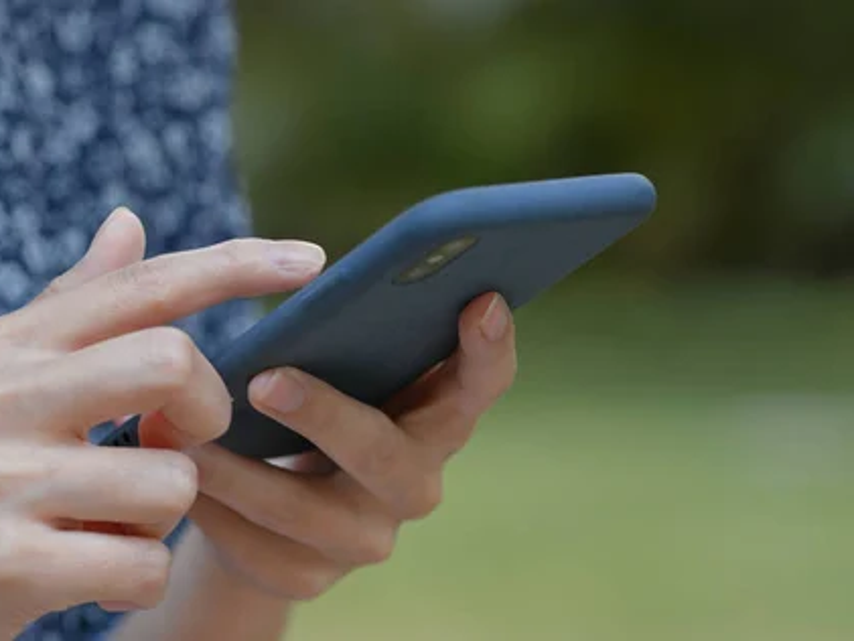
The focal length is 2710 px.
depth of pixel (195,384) 24.4 inches
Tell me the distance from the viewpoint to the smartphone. 25.3 inches
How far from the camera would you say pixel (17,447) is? 24.0 inches
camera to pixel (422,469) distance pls 28.2 inches
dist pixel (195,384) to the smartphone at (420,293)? 2.4 inches
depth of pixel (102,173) 33.3 inches
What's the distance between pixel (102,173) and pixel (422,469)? 7.1 inches
